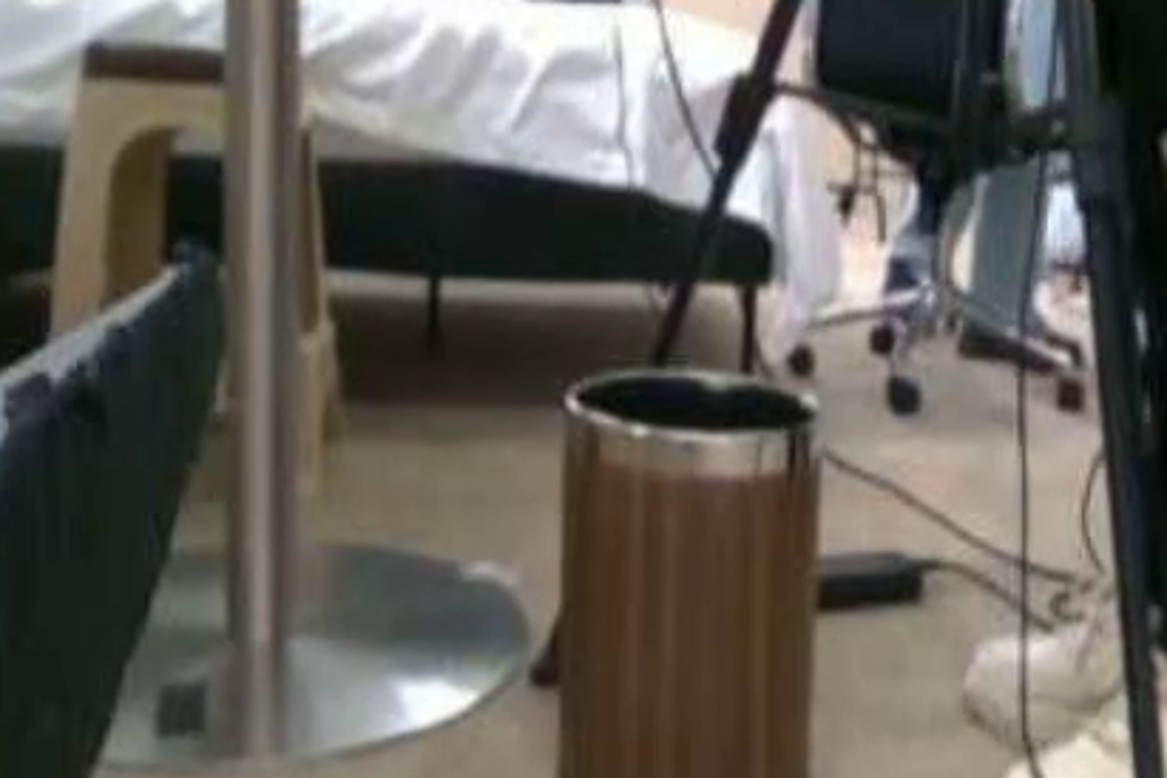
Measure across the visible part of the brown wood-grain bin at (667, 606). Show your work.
Real size ~ 20.7 cm
Edge pixels: (561, 603), (817, 612)
Size in pixels = sqrt((817 - 561)**2 + (612 - 603)**2) = 256 px
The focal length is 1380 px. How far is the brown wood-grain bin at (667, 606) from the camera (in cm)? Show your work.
Distance = focal length * real size / size in pixels = 1380 * 20.7 / 256 = 111.6 cm
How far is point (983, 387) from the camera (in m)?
2.965
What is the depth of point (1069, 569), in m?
1.814
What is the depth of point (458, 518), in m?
1.883
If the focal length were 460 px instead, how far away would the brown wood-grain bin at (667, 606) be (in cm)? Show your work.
Distance = focal length * real size / size in pixels = 460 * 20.7 / 256 = 37.2 cm
